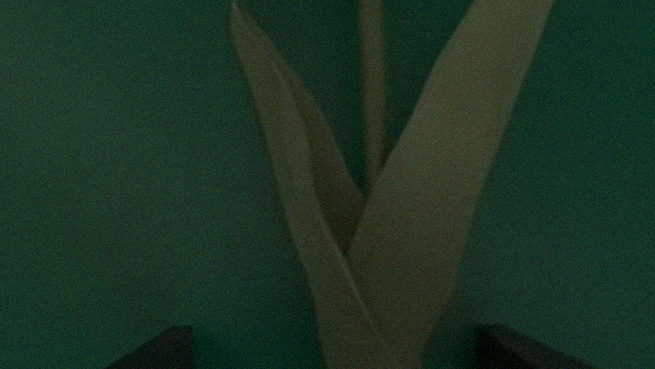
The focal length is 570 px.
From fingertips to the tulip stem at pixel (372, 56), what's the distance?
2.3 in
